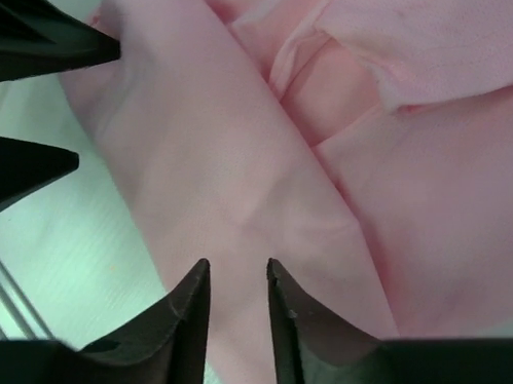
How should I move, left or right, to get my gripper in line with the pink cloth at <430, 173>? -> Right
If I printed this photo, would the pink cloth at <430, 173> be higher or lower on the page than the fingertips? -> Higher
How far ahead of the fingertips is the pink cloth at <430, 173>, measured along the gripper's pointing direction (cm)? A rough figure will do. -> 3 centimeters
